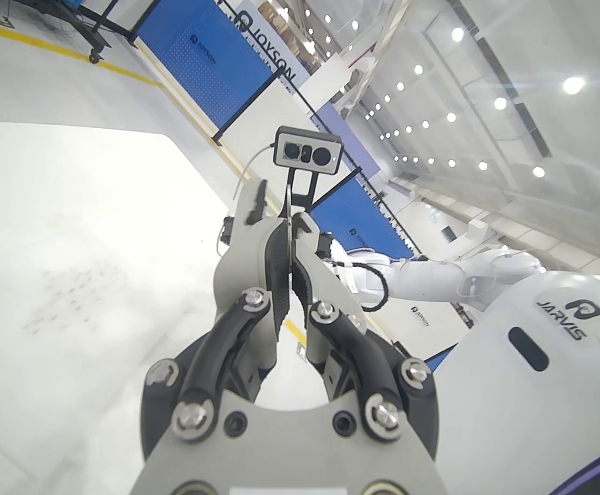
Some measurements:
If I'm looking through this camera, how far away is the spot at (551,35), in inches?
About 113.2 inches.
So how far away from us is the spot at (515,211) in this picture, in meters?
About 5.677 meters.
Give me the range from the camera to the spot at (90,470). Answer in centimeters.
About 22.9 centimeters.
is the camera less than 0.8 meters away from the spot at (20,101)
No.
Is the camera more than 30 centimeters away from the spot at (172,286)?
Yes.
